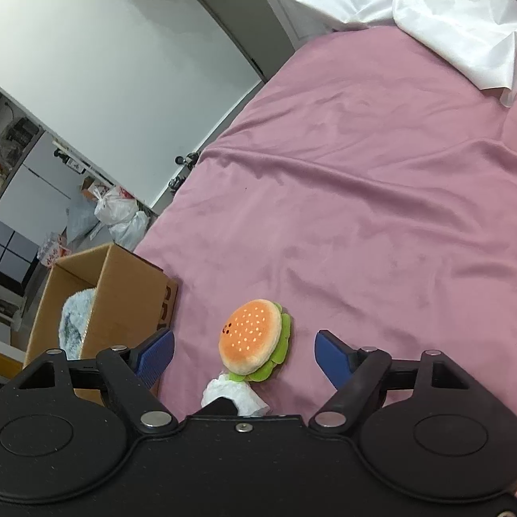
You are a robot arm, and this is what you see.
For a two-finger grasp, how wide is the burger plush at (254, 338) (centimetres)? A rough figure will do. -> 5 cm
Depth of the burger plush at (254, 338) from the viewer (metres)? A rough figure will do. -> 0.18 m
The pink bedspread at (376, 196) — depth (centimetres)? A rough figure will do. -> 20 cm
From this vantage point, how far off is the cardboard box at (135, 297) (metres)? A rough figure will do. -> 0.25 m
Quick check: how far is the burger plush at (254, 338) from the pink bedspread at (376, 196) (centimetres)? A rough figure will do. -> 14 cm
